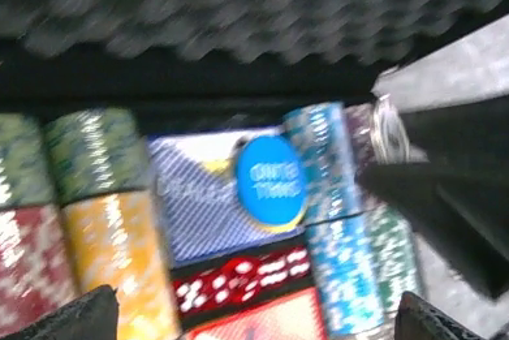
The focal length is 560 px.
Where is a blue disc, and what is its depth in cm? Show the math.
Pixel: (270, 176)
Edge pixels: (271, 136), (271, 229)
Span in pixels = 229 - 136 = 93 px
Real span ≈ 5.1 cm
Depth = focal length · real span / span in pixels = 560 · 5.1 / 93 = 30.7 cm
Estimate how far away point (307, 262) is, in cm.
33.8
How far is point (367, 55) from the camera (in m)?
0.357
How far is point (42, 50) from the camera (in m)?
0.221
